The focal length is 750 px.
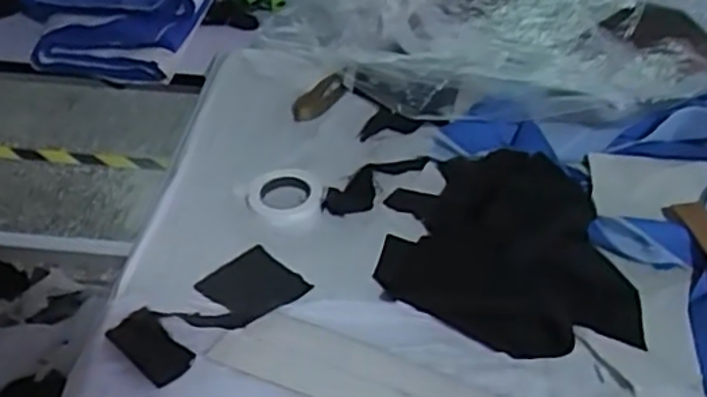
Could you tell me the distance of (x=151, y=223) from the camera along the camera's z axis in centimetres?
56.4

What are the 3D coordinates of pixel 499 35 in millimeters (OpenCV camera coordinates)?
(167, -185, 855)

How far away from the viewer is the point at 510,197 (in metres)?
0.562

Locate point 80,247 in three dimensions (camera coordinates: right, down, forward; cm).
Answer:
(-55.9, 10.1, 153.5)

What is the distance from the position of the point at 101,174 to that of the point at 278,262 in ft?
5.201

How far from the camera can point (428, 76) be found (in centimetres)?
69.5

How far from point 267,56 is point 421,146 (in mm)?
220

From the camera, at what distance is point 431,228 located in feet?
1.880

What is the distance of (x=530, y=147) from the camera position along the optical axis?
0.614 m

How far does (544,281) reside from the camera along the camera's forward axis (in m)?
0.506

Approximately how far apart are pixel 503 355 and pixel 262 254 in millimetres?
187

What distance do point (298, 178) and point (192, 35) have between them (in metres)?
0.389

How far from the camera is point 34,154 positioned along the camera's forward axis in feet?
6.785

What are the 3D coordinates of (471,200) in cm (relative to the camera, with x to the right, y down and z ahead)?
(9.3, 0.2, 58.8)

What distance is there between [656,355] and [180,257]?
330 mm

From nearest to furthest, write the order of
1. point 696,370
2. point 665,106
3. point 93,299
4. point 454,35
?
point 696,370, point 665,106, point 454,35, point 93,299

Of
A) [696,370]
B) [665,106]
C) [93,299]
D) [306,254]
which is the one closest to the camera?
[696,370]

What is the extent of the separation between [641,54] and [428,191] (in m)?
0.326

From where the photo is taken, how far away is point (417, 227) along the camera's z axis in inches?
22.71

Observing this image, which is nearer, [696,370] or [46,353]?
[696,370]

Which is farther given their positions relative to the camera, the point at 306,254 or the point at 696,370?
the point at 306,254

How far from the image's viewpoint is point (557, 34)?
840mm

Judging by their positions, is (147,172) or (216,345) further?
(147,172)
